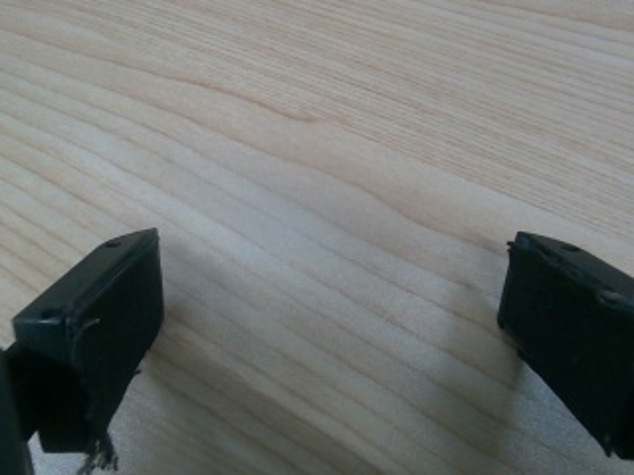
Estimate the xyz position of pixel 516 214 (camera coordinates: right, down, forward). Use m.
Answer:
(0.055, -0.006, 0.124)

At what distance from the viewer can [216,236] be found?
0.378 feet

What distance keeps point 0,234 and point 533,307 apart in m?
0.13

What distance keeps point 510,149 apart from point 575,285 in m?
0.07

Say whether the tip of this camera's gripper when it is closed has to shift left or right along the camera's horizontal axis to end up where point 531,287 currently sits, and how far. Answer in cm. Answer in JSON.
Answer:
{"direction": "right", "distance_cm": 3.9}

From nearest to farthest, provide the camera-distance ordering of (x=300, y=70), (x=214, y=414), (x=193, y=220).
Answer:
1. (x=214, y=414)
2. (x=193, y=220)
3. (x=300, y=70)

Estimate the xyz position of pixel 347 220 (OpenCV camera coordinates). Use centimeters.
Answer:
(0.8, -0.5, 12.0)

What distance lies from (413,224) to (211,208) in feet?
0.18

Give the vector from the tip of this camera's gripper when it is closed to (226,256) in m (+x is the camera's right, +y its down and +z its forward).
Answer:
(-0.025, -0.001, 0.000)

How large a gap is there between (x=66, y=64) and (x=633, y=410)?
0.17m

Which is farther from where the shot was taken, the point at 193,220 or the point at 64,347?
the point at 193,220

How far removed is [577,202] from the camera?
12.7cm

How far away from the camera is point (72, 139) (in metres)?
0.13

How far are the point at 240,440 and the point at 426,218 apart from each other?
0.07 meters

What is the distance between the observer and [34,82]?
0.448 feet

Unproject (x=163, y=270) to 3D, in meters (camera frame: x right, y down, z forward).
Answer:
(-0.040, 0.008, 0.110)

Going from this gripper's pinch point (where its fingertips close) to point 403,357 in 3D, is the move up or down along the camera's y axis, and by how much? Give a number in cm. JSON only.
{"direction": "down", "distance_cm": 2.2}

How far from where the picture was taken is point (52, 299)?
60mm

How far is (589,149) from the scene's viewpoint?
137mm

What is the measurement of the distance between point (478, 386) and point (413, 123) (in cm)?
7.9

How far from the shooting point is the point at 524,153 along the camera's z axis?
0.13 meters

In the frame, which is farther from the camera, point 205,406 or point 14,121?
point 14,121

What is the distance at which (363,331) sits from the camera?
0.11m

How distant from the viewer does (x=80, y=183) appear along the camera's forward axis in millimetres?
120

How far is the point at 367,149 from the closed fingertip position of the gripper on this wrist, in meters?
0.04

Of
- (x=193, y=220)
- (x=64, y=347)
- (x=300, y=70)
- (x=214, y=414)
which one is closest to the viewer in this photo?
(x=64, y=347)

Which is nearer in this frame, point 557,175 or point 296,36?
point 557,175
